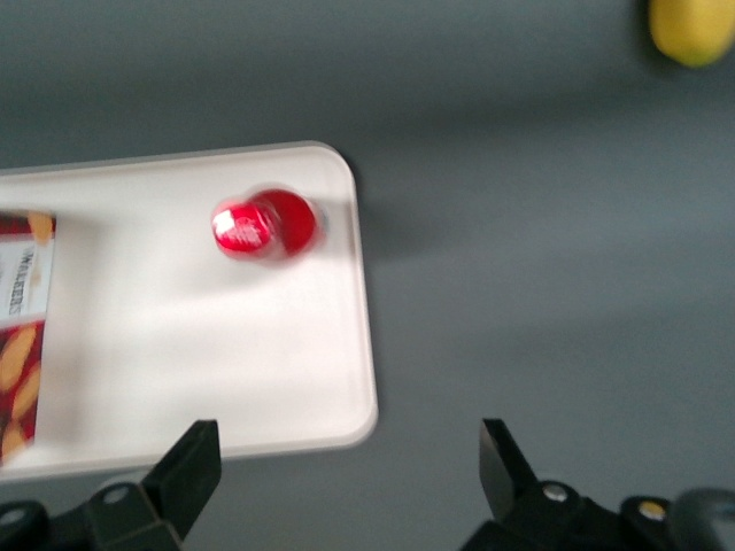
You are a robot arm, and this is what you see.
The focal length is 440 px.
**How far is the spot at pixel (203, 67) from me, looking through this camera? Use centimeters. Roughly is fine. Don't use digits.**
thirty-eight centimetres

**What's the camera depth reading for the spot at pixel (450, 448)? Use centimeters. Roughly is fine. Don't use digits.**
forty-one centimetres

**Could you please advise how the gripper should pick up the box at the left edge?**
Grip its sides gently, without crushing it

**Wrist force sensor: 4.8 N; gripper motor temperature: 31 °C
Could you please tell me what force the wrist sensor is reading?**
The wrist force sensor reads 4.8 N.

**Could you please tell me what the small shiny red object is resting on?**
The white tray

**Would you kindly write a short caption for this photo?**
Robot gripper above a tabletop scene

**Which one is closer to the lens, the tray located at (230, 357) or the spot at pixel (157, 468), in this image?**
the spot at pixel (157, 468)

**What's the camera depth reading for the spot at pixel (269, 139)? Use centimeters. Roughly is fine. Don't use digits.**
thirty-nine centimetres

